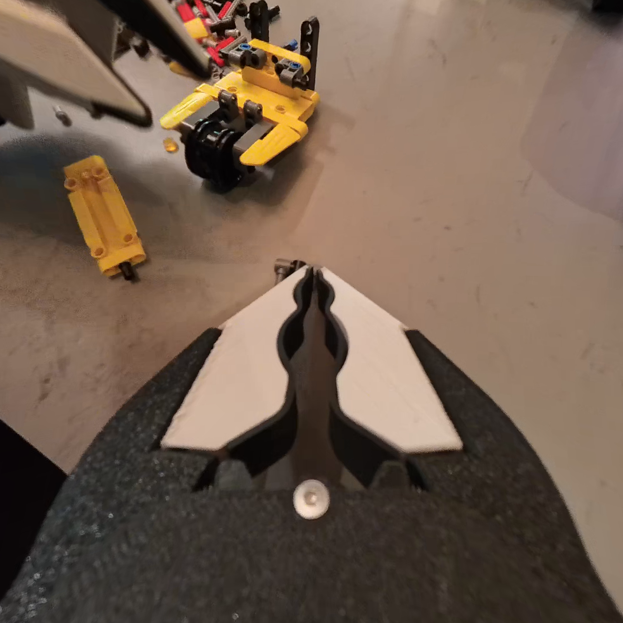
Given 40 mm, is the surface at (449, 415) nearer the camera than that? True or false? false
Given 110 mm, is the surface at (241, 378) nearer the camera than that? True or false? true
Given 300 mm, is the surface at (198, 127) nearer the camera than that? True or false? true
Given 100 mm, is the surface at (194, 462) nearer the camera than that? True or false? true
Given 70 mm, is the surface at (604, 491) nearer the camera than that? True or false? false
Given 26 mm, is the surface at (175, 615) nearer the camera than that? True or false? false
